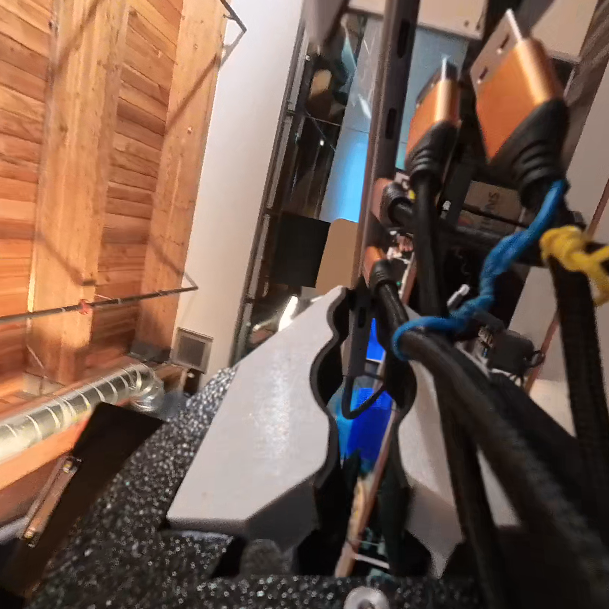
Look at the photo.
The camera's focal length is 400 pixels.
[request] Find the distance between the spot at (x=333, y=272) and the camera. Give it in centimeters. Answer in JSON.
[reply] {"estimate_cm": 174}
[request] From this vantage point, how far off is the thin dark hub at (x=394, y=73) (centimeters)? Answer in JSON.
[reply] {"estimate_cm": 12}
[request] Find the depth of the spot at (x=244, y=88). Give it in centimeters. Answer in JSON.
[reply] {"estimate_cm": 401}
[request] What's the range from the camera to the spot at (x=152, y=365) (centimeters)? Answer in JSON.
[reply] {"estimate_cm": 435}
[request] Depth of the spot at (x=238, y=341) from the viewer (centimeters)? Answer in JSON.
[reply] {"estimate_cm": 442}
[request] From where this photo was taken, how far away is the spot at (x=424, y=7) (centimeters)? Answer in JSON.
[reply] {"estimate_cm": 356}
[request] Say the depth of the spot at (x=291, y=198). Give it in centimeters. Answer in JSON.
[reply] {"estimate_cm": 413}
